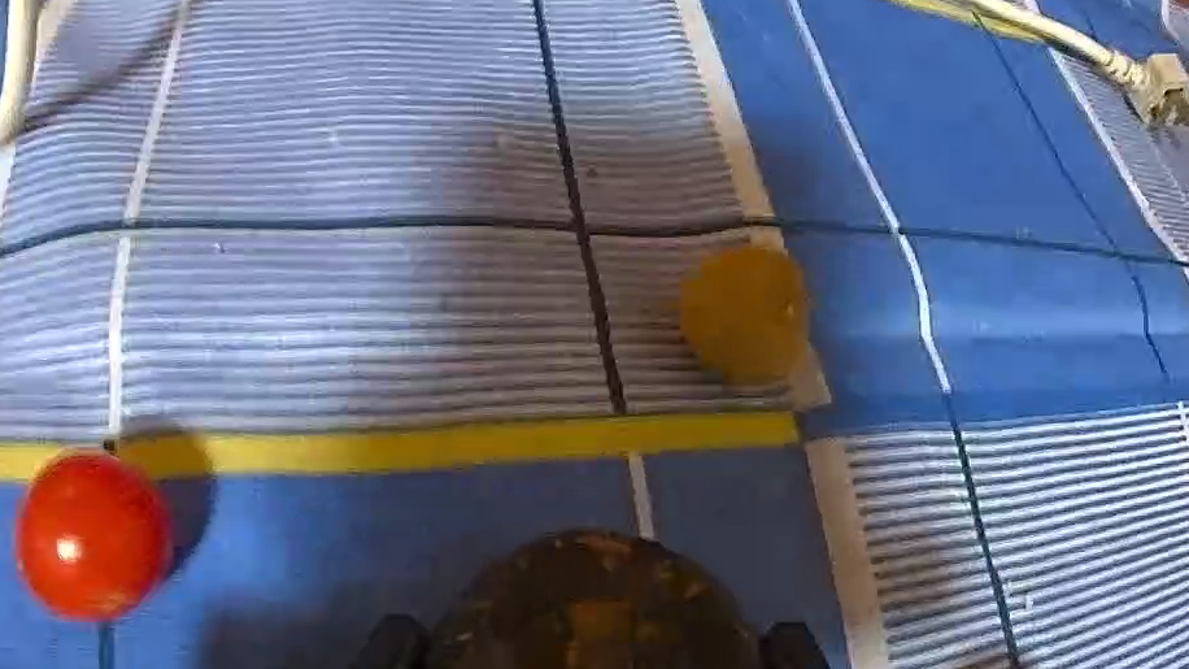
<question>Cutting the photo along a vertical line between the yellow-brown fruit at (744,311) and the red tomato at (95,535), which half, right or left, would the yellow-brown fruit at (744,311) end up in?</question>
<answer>right</answer>
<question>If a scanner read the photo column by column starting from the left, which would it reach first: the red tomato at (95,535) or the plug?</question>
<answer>the red tomato</answer>
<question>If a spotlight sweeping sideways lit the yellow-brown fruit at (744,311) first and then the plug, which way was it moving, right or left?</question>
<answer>right</answer>
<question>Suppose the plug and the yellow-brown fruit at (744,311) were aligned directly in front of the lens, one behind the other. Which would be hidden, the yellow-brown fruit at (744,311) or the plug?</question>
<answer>the plug</answer>
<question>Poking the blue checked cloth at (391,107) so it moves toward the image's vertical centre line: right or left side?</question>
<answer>left</answer>
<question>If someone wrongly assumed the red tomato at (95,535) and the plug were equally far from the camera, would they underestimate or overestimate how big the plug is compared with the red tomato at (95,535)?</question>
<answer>underestimate</answer>
